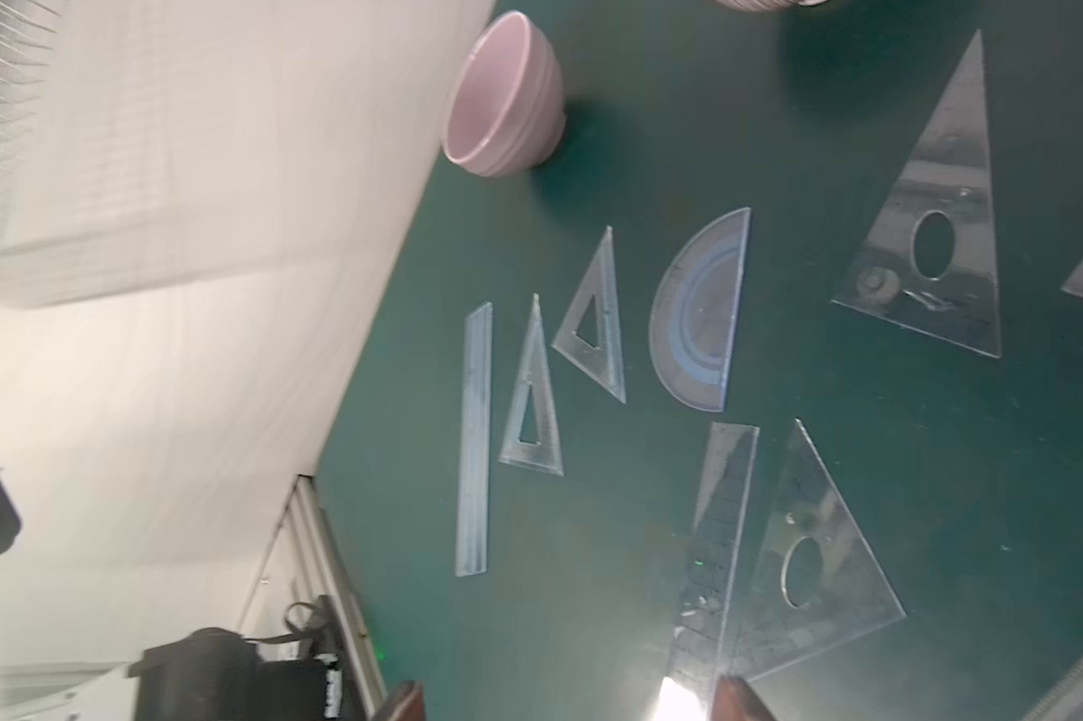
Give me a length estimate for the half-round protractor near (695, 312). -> about 97 mm
